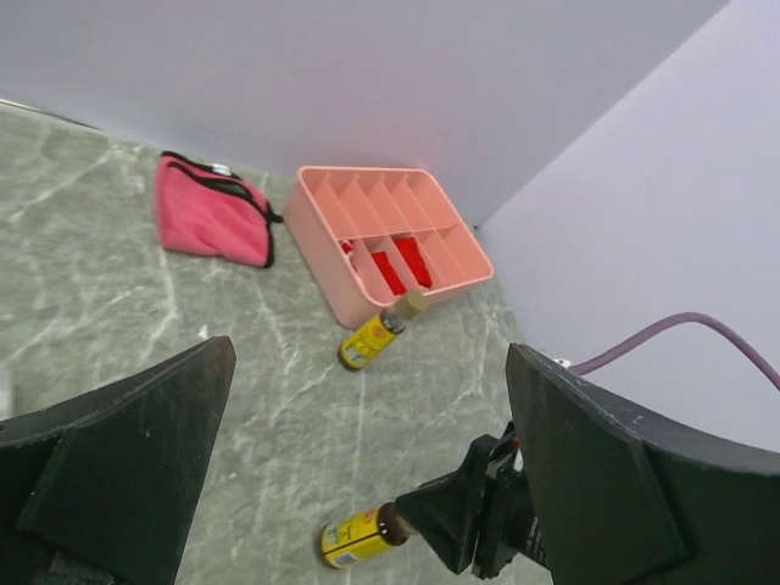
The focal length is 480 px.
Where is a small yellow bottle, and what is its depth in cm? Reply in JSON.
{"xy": [385, 326], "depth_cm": 56.4}
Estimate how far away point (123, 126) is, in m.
0.621
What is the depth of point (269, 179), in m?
0.746
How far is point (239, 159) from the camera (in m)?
0.721
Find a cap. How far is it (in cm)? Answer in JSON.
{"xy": [412, 304], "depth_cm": 54.0}
